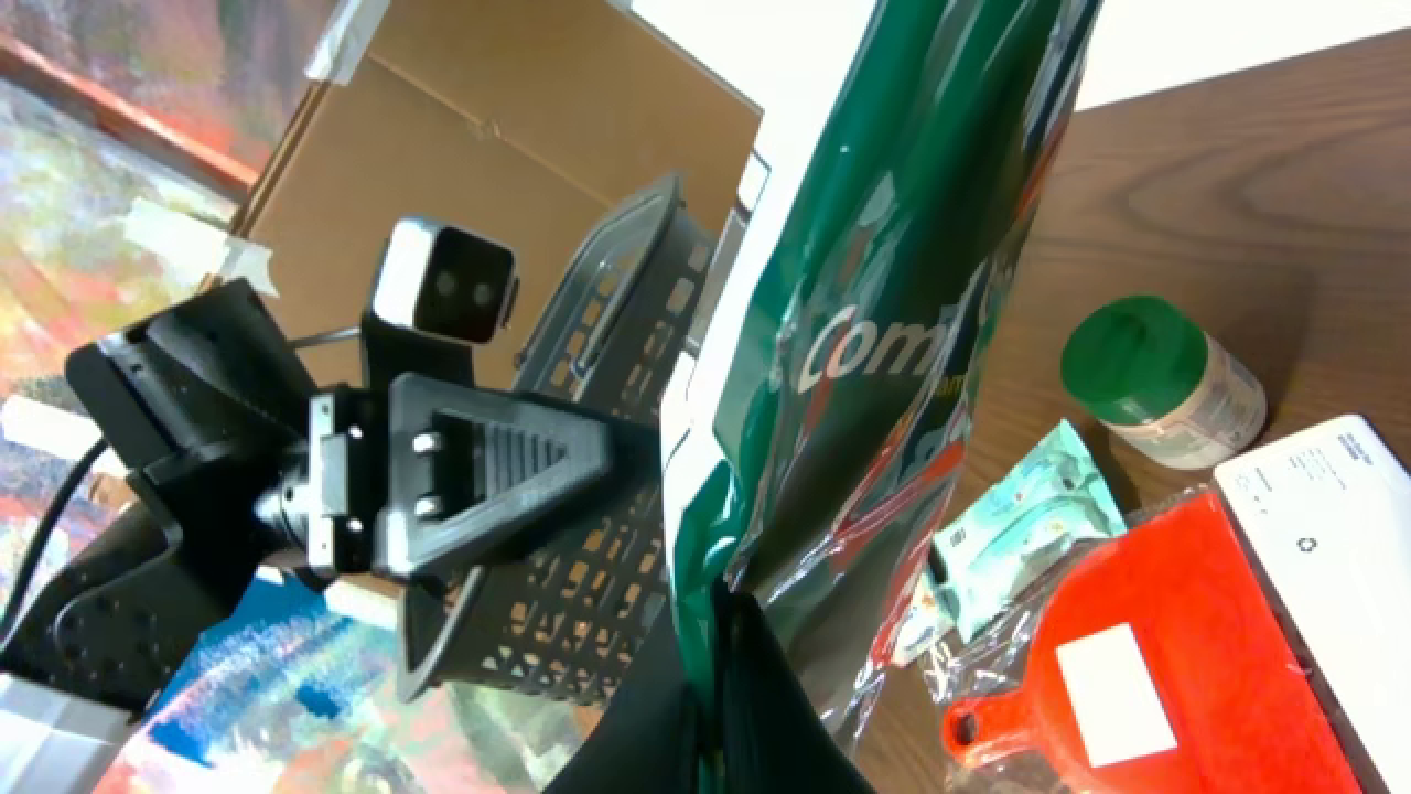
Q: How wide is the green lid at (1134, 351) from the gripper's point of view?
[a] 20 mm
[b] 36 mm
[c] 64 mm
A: [c] 64 mm
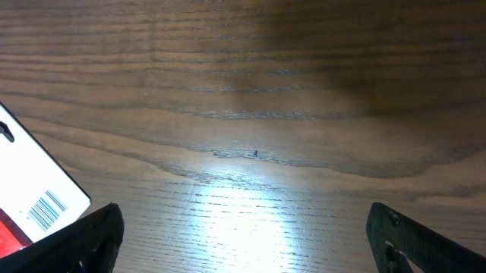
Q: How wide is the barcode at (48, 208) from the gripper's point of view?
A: 22 mm
